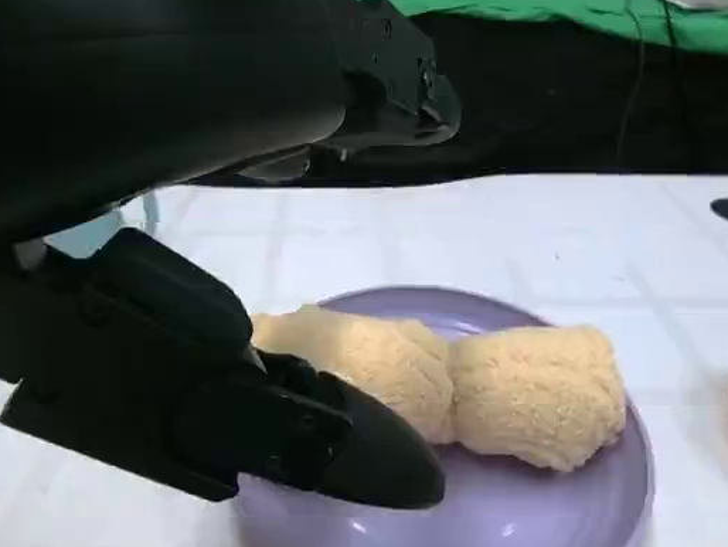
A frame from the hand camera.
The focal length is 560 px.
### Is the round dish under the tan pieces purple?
Yes, it's light purple.

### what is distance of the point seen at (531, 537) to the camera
About 23.0 centimeters

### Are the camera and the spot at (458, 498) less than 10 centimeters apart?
No

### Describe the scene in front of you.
My black gripper reaches over a white table with a faint grid pattern. On the table is a round item holding two lumpy, pale tan pieces. Behind the table there is dark material with green fabric along the top.

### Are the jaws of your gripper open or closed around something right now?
They are open, with nothing held between them.

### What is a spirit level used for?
It is used to check whether a surface is perfectly horizontal or vertical.

